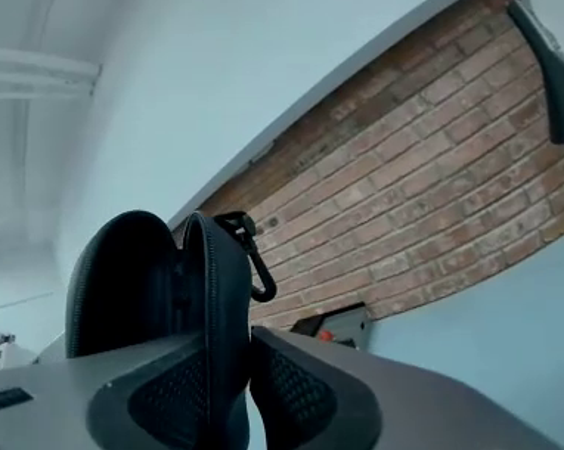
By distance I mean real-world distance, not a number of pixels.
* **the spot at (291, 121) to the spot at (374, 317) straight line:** 65.7 centimeters
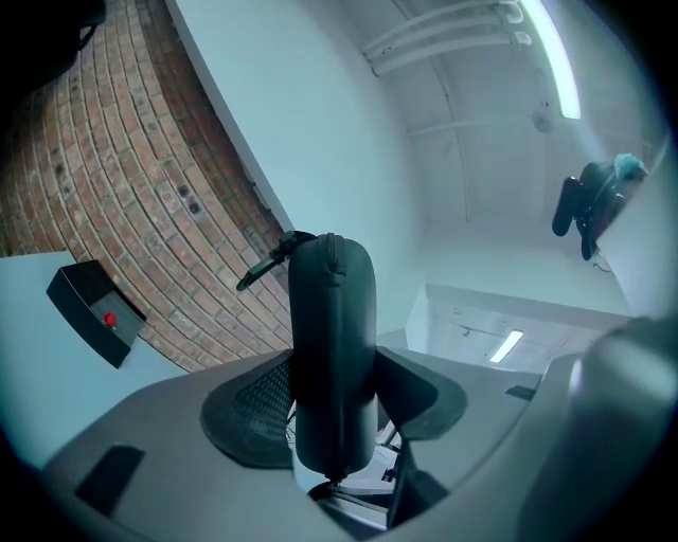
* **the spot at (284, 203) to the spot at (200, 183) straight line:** 30.6 centimeters
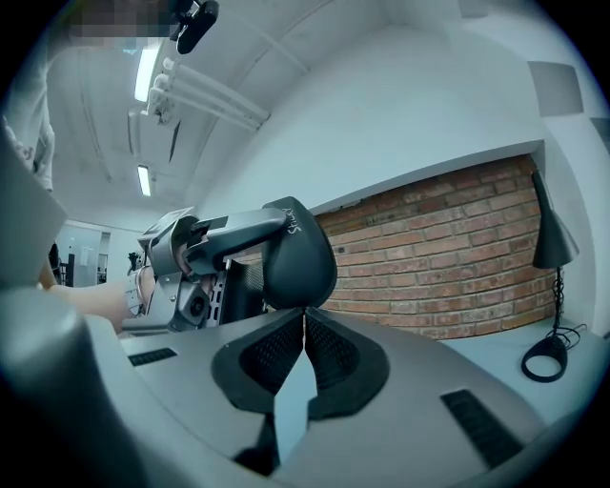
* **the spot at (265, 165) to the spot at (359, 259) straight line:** 114.9 centimeters
